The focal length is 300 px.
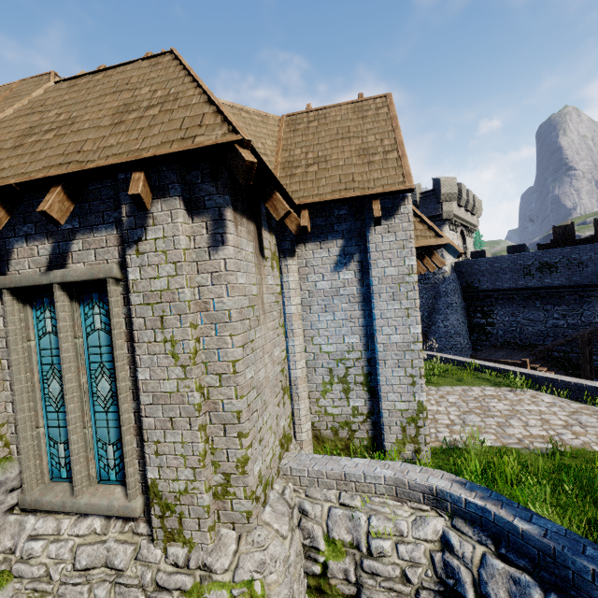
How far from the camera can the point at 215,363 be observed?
4418 millimetres

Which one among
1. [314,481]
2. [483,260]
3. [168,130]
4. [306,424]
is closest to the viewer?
[168,130]

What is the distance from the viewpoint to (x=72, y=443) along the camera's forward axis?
4859mm

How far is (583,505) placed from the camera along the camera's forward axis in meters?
4.57

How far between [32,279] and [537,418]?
11.9 m

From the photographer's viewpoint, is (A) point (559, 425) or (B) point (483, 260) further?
(B) point (483, 260)

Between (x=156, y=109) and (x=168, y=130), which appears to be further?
(x=156, y=109)

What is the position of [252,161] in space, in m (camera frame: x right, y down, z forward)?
(-0.55, -1.63, 3.54)

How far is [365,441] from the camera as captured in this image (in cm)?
703

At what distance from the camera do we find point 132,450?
4.73 metres

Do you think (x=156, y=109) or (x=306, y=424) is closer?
(x=156, y=109)

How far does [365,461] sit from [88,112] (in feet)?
26.9

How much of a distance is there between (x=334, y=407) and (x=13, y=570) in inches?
239

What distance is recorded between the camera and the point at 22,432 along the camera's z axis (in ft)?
16.7

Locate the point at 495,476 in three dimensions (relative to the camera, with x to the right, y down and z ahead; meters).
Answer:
(3.77, 3.40, 5.73)

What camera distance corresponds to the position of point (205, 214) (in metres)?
4.36

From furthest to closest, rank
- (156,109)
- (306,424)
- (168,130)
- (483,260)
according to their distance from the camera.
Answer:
(483,260) → (306,424) → (156,109) → (168,130)

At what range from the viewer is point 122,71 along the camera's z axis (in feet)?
20.1

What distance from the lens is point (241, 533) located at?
4441 millimetres

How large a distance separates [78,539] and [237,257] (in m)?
5.12

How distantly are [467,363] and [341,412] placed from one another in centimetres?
1050

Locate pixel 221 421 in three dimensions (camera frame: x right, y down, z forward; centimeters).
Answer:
(-114, 182, 443)

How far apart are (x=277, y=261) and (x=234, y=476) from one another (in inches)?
169
